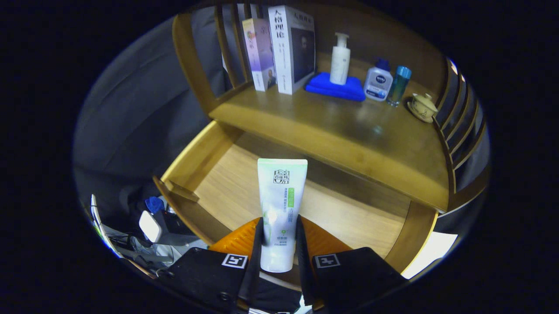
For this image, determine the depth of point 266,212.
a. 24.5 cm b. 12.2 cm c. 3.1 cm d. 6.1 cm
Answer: b. 12.2 cm
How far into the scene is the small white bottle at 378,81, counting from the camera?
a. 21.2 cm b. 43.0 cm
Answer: a. 21.2 cm
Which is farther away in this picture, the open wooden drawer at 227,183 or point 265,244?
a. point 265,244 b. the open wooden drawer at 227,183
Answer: b. the open wooden drawer at 227,183
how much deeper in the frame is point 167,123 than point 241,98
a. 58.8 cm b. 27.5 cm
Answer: b. 27.5 cm
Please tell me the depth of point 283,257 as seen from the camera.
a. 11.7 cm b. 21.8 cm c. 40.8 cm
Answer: a. 11.7 cm
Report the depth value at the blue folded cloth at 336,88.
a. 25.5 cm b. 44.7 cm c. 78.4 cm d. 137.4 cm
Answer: a. 25.5 cm
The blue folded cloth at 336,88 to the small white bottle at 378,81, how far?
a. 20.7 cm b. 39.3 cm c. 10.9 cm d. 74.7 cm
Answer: c. 10.9 cm
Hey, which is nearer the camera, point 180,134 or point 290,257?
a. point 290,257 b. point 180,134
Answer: a. point 290,257
